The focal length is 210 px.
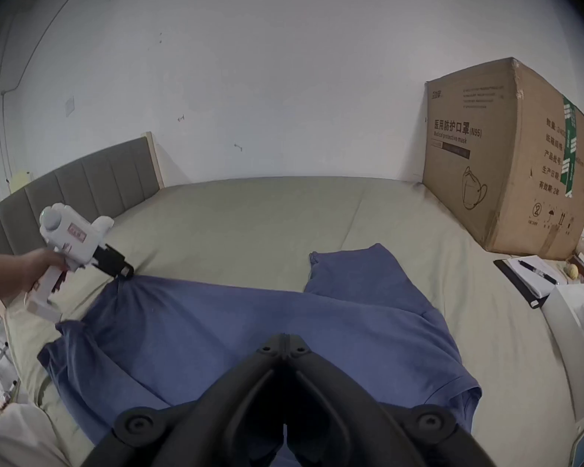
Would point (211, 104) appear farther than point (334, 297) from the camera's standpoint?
Yes

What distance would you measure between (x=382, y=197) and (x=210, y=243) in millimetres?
579

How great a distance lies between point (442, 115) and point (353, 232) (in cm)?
65.7

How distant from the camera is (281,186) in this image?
0.867 metres

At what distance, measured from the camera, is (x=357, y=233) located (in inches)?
19.16

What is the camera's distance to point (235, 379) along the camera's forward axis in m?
0.063

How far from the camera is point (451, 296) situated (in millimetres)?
289

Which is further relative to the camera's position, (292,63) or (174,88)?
(174,88)

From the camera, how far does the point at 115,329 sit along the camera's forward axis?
9.98 inches

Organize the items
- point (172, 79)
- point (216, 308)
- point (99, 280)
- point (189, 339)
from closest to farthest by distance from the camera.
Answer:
point (189, 339) → point (216, 308) → point (99, 280) → point (172, 79)

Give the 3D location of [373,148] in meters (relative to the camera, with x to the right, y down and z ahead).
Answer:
(0.385, -0.401, 0.904)

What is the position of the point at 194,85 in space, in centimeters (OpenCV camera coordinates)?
(-50.8, -80.9, 87.7)

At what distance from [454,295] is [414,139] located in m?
0.826

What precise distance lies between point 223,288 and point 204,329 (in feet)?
0.285

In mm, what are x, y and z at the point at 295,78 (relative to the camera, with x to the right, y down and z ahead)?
(23, -713, 810)

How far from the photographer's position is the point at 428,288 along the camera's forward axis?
31.3cm

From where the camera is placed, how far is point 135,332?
253 millimetres

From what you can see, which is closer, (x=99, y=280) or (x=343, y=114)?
(x=99, y=280)

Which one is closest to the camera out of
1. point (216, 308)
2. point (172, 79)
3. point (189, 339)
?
point (189, 339)

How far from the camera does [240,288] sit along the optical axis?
0.334 meters

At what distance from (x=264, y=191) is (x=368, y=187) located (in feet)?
1.369

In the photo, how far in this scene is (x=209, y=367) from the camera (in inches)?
8.43

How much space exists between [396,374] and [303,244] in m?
0.320
